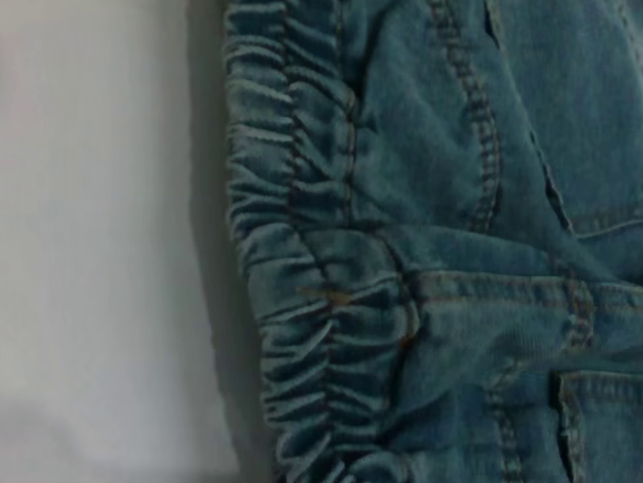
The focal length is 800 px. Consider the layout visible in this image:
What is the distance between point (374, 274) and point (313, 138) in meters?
0.055

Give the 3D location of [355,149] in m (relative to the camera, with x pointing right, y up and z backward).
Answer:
(0.013, 0.034, -0.301)

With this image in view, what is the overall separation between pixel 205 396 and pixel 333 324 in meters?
0.049

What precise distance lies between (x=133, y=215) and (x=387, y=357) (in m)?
0.099

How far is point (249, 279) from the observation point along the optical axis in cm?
26.0

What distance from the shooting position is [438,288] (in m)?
0.289

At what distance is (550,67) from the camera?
42.0 cm

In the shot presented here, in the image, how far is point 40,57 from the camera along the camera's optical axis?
246 mm

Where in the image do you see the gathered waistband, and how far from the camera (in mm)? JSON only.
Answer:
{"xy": [312, 305], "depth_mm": 263}

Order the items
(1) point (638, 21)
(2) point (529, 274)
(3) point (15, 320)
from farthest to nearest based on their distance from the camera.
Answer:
(1) point (638, 21) > (2) point (529, 274) > (3) point (15, 320)

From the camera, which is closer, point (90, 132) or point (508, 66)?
point (90, 132)

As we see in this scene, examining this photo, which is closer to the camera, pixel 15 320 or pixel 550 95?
pixel 15 320

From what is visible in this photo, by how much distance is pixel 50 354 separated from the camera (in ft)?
0.753

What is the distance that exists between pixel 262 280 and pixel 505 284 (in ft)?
0.336

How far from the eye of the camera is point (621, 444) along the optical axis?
0.395m

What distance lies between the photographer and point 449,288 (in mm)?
291

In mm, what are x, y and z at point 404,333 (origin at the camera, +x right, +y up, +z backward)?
(29, -32, -278)

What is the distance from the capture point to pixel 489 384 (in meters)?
0.332
